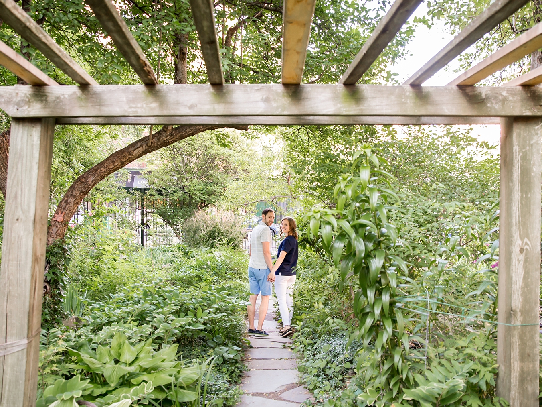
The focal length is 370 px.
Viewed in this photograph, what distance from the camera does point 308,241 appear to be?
5.94 metres

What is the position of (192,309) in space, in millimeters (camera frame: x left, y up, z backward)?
(836, -1120, -3934)

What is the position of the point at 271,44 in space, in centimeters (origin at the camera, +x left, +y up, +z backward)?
(-1, 215, -502)

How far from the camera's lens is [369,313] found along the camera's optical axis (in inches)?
89.5

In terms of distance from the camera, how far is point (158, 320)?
3339 millimetres

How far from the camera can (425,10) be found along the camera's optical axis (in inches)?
196

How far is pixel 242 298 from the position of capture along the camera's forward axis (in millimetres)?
5731

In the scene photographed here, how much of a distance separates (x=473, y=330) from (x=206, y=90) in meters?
2.50

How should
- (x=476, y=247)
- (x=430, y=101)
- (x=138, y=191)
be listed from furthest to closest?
(x=138, y=191)
(x=476, y=247)
(x=430, y=101)

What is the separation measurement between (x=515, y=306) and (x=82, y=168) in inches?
344

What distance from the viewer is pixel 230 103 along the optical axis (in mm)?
2196

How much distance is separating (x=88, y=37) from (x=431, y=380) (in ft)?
15.3

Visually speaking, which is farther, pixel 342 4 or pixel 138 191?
pixel 138 191

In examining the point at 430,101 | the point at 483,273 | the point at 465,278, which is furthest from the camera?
the point at 465,278

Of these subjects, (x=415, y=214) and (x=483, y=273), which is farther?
(x=415, y=214)

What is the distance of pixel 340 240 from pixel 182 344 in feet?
8.02

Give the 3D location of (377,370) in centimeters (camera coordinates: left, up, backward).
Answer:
(-67, -105, -233)

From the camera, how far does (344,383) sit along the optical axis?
127 inches

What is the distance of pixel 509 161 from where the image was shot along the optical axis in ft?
7.38

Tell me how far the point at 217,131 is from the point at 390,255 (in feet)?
16.4

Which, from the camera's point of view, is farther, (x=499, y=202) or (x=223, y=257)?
(x=223, y=257)

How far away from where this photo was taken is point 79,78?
2.16m

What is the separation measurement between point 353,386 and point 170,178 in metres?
12.0
